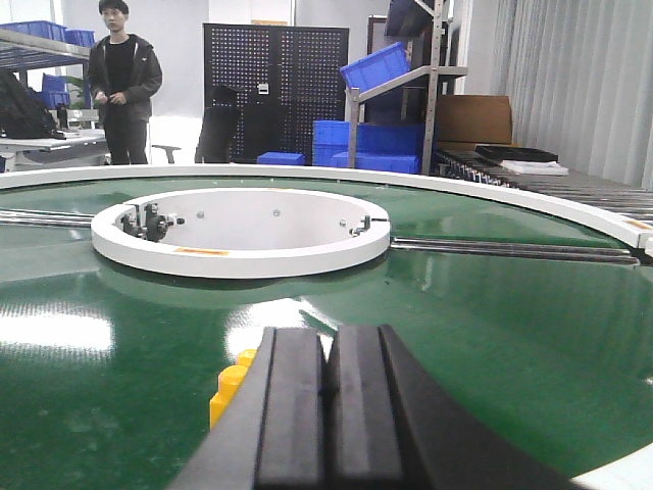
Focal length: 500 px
Relative to the camera, the surface at (309, 309) sits at a depth of 65.8 centimeters.
The depth at the surface at (210, 330) is 58.7 centimeters.
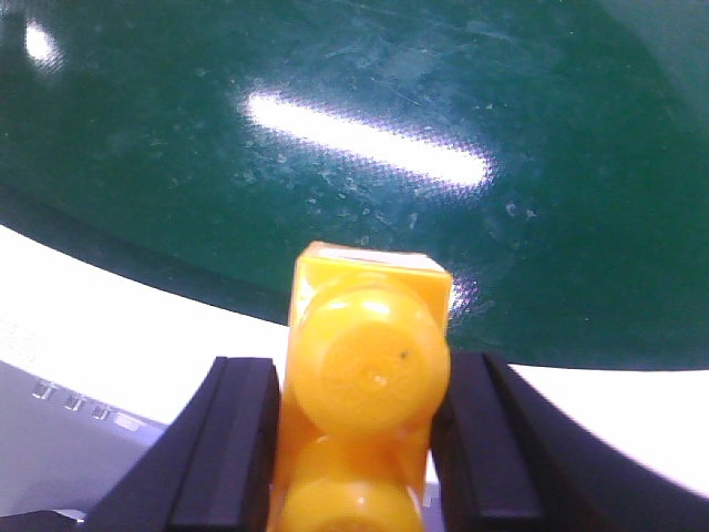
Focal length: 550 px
Relative to the camera, the surface at (418, 212) sits at a depth of 35.8 centimeters.
The depth at the surface at (546, 364) is 32.0 centimeters.
